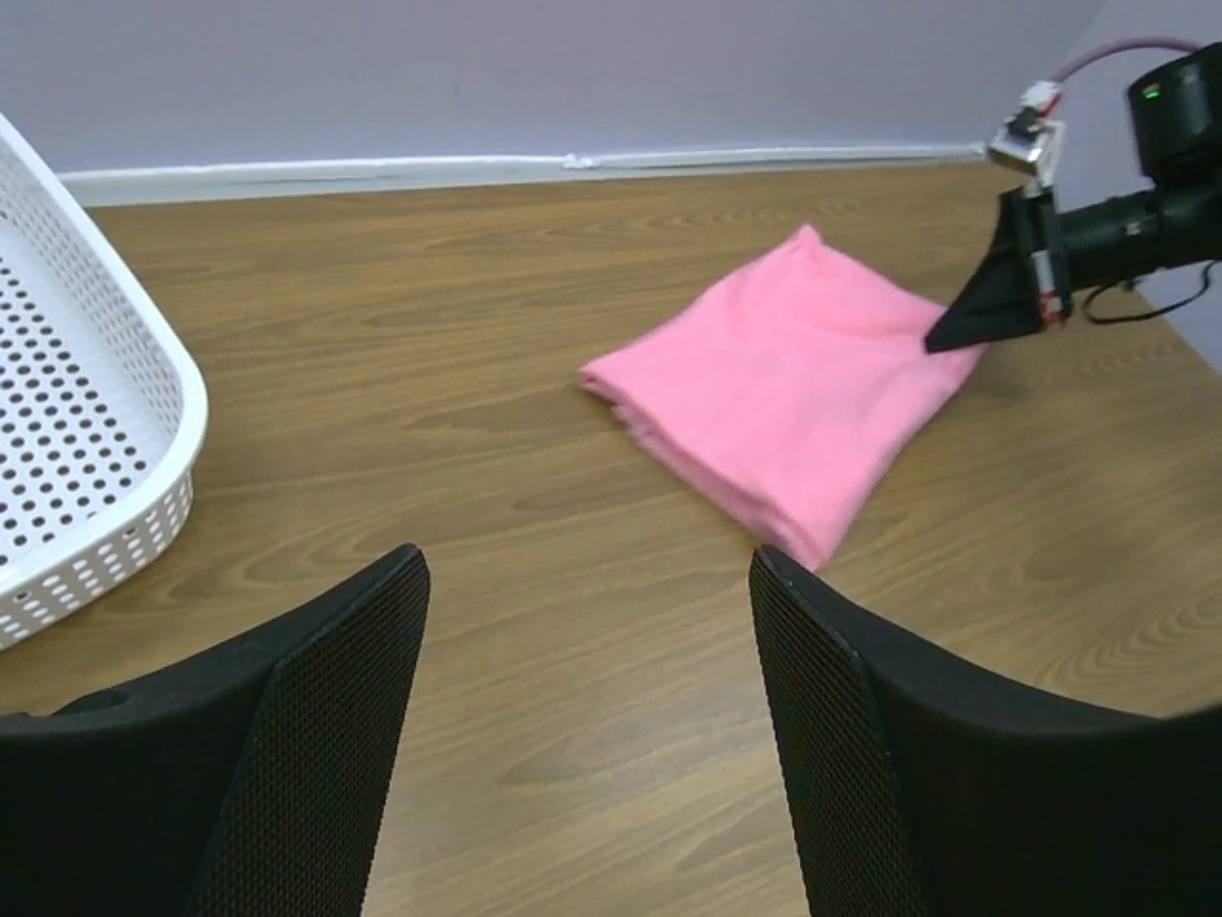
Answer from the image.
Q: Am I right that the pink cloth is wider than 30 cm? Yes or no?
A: no
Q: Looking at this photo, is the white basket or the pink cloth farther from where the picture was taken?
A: pink cloth
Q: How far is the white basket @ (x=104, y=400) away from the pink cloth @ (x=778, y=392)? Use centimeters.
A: 43.0
